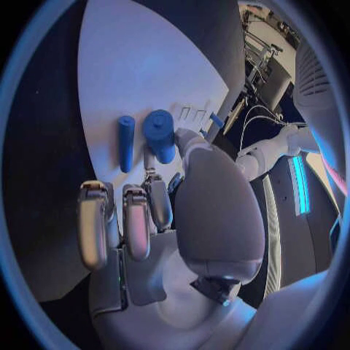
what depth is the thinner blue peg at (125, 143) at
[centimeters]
8.2 centimeters
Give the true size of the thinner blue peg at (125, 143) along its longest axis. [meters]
0.050 meters
